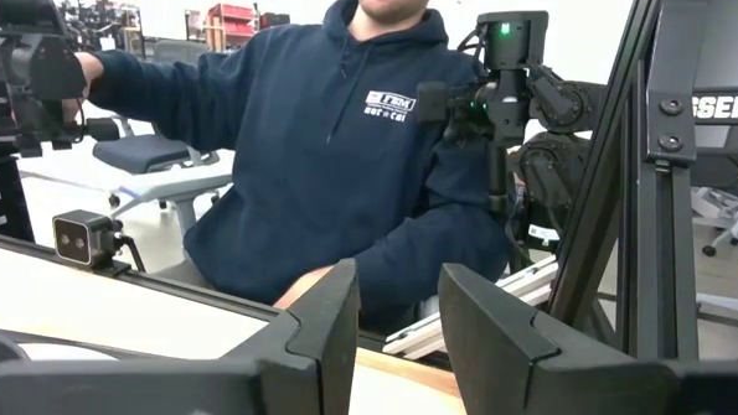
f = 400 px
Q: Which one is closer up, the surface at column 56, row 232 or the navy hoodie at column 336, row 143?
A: Closer: the surface at column 56, row 232
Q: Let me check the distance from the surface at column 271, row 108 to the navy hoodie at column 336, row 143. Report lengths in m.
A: Around 0.115 meters, point to point.
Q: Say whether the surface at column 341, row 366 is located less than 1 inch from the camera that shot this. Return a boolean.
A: false
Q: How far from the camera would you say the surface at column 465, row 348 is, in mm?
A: About 84 millimeters.
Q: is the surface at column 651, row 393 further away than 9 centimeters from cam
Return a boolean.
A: false
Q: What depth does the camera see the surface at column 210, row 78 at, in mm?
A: Depth: 593 millimeters.
